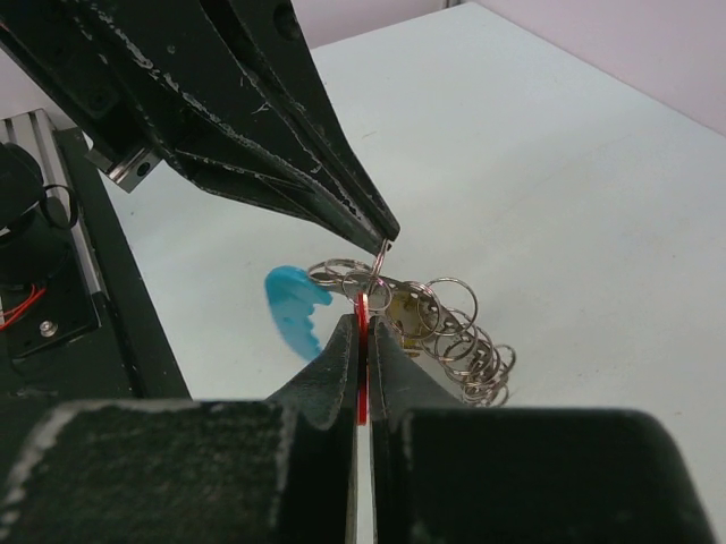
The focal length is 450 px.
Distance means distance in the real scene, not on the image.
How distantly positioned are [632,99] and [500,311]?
17.28 inches

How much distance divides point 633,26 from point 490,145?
28.5 cm

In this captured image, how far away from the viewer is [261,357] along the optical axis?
38.4cm

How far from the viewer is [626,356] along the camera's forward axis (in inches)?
15.01

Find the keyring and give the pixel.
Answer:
[455,332]

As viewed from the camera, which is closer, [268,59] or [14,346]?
[268,59]

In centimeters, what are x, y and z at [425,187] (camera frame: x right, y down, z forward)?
(6.7, -10.2, 51.7)

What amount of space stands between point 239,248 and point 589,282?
352 mm

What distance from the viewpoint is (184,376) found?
0.37m

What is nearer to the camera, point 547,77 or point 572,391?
point 572,391

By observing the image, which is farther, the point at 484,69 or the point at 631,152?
the point at 484,69

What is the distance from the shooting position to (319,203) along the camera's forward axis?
6.23 inches

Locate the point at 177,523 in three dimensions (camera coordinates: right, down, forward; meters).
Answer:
(-0.013, 0.017, 0.030)

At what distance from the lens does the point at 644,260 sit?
0.45m

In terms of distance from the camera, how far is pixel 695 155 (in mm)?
550

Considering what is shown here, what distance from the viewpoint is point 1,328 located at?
39.1 centimetres

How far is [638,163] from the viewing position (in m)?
0.54

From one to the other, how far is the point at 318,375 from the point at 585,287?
401mm
